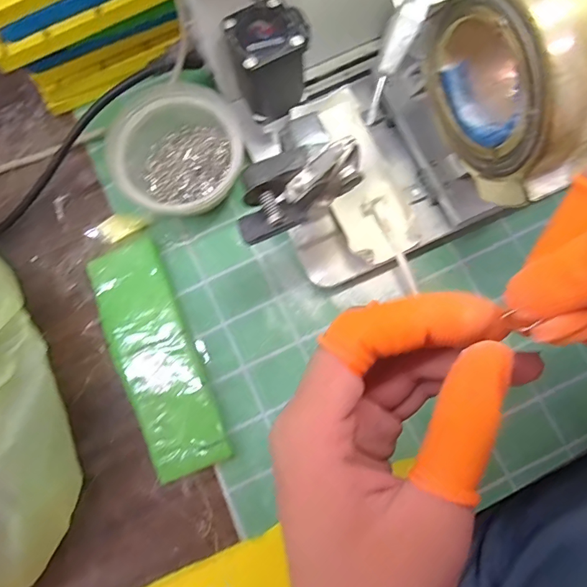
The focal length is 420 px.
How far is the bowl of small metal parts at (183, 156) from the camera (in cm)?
33.5
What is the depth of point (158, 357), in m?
0.318
